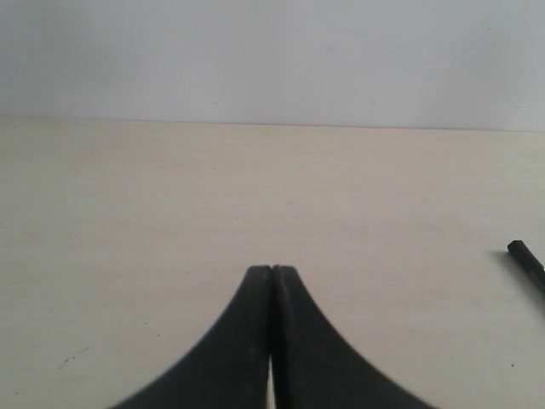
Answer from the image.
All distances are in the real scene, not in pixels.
**Question:** Please determine how far apart the spot at [215, 75] and the spot at [376, 139] are. Tell me briefly.
**Answer:** 260 millimetres

**Question:** Need the camera-distance difference: the spot at [525, 312] minus the spot at [97, 354]. Tell me briefly.
**Answer:** 50 millimetres.

**Question:** What distance is the spot at [123, 131] from the camera at? Answer in a sentence.
**Answer:** Its depth is about 628 millimetres.

**Question:** Depth comparison between the spot at [156, 309] and the spot at [376, 139]: which is farther? Answer in a sentence.
**Answer:** The spot at [376, 139] is deeper.

**Question:** closer to camera: the spot at [215, 75] or the spot at [280, 262]? Answer in a sentence.
**Answer:** The spot at [280, 262] is closer.

**Question:** For the log: distance between the spot at [123, 131] and the spot at [525, 312]? Answer in a sentence.
**Answer:** They're about 546 millimetres apart.

**Question:** Tell me how far it is between the spot at [280, 262] and the spot at [156, 309]. Answer in a sentence.
**Answer:** I get 120 millimetres.

